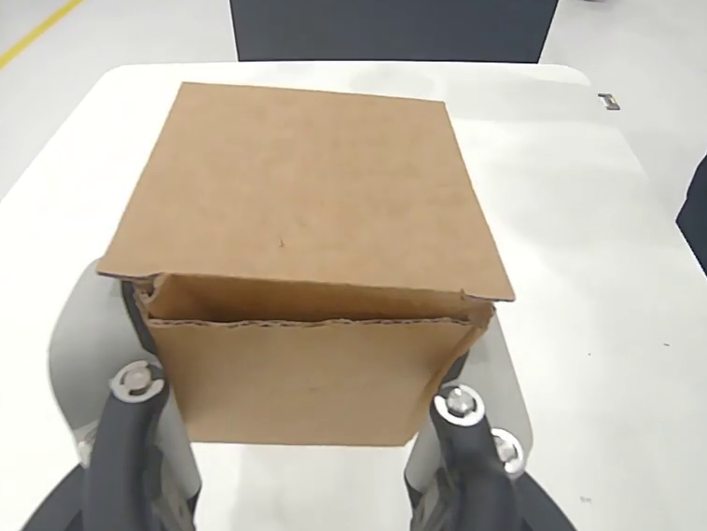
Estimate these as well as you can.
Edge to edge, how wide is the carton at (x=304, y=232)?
About 0.081 metres, judging by the image.
